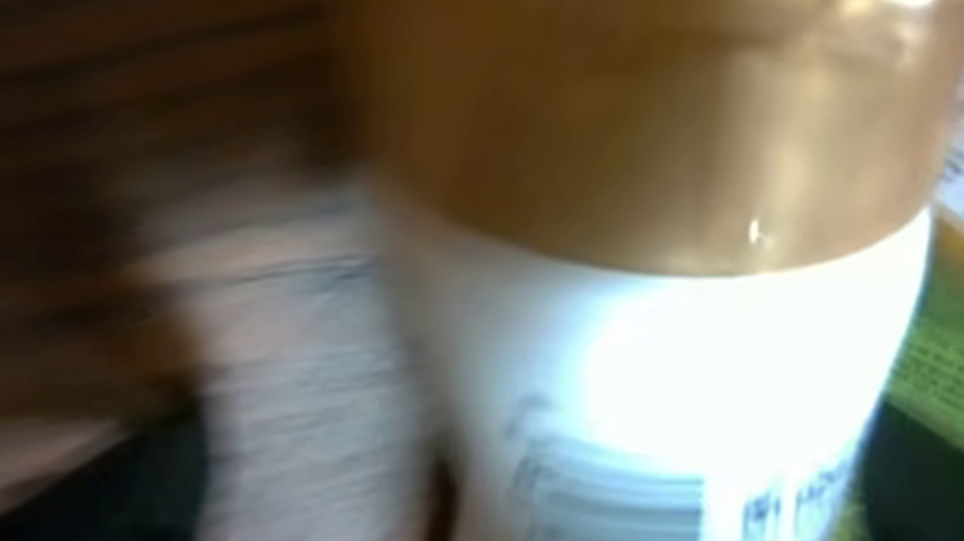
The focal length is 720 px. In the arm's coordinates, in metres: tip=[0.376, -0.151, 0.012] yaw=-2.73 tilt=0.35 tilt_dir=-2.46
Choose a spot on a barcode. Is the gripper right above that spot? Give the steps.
Barcode: pixel (614, 513)
Where the gripper would land: (514, 434)
Error right in the image ≈ 0.006 m
Error up in the image ≈ 0.001 m
Image right, in the arm's axes = (cos(yaw), sin(yaw)) = (cos(-2.73), sin(-2.73)) = (-0.916, -0.400)
Image up, in the arm's axes = (-sin(yaw), cos(yaw)) = (0.400, -0.916)
Move = error right · image right + error up · image up = 0.006 · (-0.916, -0.400) + 0.001 · (0.400, -0.916) = (-0.005, -0.003) m
Goal = tip + move = (0.376, -0.151) + (-0.005, -0.003) = (0.371, -0.154) m
Length of the move = √((-0.005)² + (-0.003)²) = 0.006 m
Lined up (within 0.02 m)? 0.006 < 0.02, so yes
